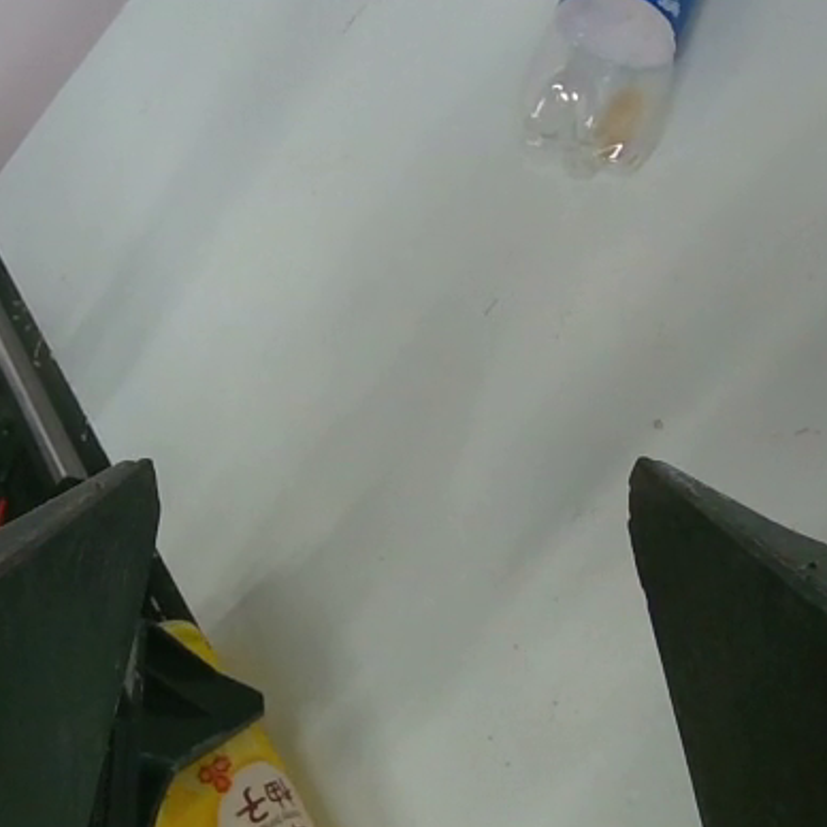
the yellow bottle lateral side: left
